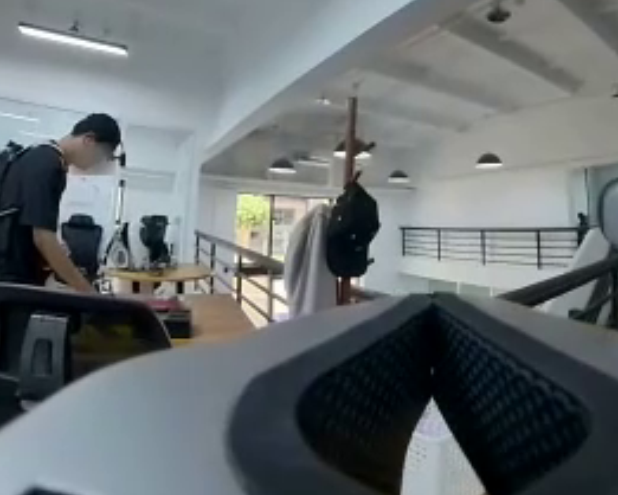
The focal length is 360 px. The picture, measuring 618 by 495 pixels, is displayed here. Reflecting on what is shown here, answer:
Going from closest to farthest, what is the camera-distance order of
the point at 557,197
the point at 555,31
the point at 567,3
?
the point at 567,3, the point at 555,31, the point at 557,197

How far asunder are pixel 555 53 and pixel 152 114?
17.835 feet

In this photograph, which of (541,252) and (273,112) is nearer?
(273,112)

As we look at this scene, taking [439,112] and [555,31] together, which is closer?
[555,31]

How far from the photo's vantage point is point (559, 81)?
157.11 inches

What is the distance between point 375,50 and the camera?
152.1cm

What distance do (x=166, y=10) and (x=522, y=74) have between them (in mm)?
4975

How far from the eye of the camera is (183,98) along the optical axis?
4544 mm

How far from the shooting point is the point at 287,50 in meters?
2.253

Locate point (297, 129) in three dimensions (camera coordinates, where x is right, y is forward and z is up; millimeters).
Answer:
(-283, 6407, 2114)

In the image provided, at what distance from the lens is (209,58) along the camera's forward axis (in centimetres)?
458.9

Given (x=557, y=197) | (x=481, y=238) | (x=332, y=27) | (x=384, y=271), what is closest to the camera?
(x=332, y=27)

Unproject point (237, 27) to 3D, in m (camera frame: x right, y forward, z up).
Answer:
(-0.982, 3.767, 2.475)

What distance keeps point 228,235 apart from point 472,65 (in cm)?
474.8

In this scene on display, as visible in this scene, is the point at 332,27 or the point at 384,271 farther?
the point at 384,271

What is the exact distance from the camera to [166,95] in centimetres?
445.2

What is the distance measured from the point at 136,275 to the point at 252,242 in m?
3.500

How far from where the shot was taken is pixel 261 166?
6522mm

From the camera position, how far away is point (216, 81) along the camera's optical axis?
191.01 inches

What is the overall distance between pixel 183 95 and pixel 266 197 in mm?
2456

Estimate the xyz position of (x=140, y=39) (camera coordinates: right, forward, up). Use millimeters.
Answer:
(-2375, 4199, 2490)

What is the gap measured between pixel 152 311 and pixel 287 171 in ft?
20.501

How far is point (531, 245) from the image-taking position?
5.530 metres
